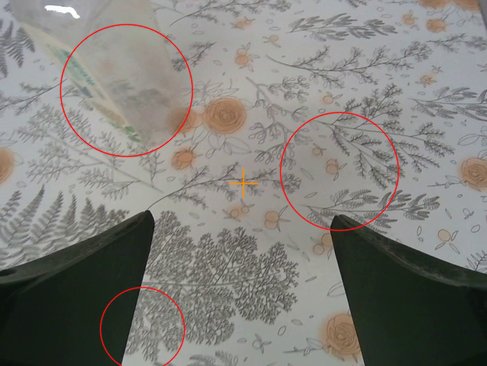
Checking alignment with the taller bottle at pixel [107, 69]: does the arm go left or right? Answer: Left
